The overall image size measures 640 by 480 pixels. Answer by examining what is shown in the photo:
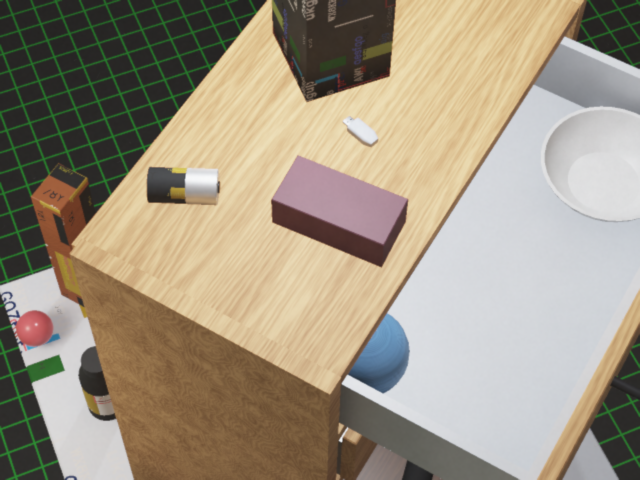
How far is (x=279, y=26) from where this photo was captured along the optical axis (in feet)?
3.457

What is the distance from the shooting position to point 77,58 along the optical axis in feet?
8.658

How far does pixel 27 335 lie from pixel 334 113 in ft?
1.890

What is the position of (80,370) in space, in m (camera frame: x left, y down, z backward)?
(0.244, 0.133, -1.405)

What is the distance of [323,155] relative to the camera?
3.360 feet

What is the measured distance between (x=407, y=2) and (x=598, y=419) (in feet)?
4.294

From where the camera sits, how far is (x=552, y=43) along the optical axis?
108.2 cm

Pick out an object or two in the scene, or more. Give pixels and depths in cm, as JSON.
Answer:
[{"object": "ball", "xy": [34, 328], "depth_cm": 147.7}, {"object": "box", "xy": [63, 222], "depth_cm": 137.9}]

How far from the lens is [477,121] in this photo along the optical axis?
104.2 centimetres

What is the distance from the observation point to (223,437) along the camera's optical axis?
1.105m

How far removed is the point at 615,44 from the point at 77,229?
1.541 meters

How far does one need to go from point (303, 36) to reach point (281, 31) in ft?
0.216

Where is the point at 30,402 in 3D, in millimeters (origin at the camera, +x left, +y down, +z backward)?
(474, 266, -2264)

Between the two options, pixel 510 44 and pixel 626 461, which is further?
pixel 626 461

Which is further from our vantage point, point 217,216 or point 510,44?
point 510,44

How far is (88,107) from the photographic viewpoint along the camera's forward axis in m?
2.578

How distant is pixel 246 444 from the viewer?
108.8 centimetres

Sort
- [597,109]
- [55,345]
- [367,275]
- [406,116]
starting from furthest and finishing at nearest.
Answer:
1. [55,345]
2. [597,109]
3. [406,116]
4. [367,275]
